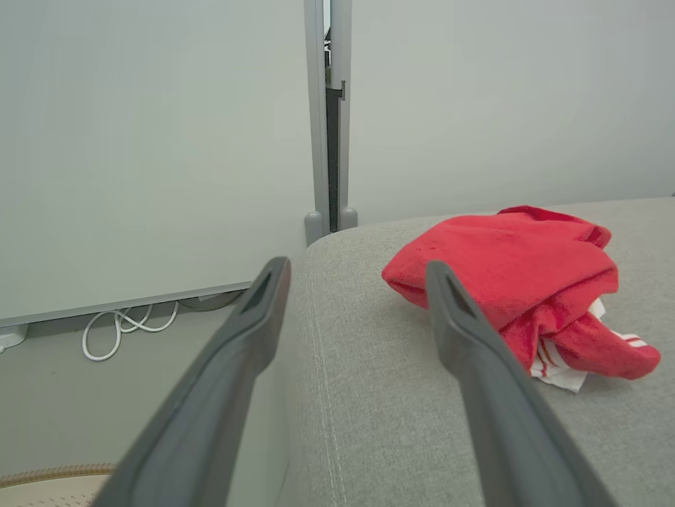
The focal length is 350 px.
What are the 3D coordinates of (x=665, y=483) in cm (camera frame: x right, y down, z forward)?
(20.1, 14.2, 18.6)

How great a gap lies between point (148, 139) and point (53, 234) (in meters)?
0.266

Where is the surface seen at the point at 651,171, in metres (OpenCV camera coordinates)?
(0.875, -0.229, 0.870)

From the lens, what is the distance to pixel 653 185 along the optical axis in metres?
0.904

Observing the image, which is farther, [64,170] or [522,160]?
[522,160]

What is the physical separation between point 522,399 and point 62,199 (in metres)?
0.784

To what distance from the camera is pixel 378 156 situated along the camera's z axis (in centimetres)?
71.5

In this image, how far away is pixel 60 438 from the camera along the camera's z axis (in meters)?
0.601

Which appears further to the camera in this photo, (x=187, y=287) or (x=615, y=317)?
(x=187, y=287)

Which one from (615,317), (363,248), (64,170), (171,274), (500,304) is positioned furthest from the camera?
(171,274)

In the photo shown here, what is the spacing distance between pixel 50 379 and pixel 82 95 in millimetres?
550

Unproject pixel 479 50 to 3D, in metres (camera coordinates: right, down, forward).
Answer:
(0.268, -0.385, 0.620)

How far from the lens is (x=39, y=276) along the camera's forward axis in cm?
70.1

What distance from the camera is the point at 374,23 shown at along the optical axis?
22.50 inches

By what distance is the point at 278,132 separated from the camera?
64.7 centimetres

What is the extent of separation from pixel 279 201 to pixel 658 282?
62.1 cm

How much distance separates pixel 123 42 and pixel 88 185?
253mm

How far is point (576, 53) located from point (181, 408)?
895 millimetres

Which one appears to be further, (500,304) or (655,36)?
(655,36)

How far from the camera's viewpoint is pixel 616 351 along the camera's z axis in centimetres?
20.7

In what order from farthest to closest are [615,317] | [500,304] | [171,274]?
[171,274]
[615,317]
[500,304]

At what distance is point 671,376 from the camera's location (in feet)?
0.794

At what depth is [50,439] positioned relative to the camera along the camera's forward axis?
600mm
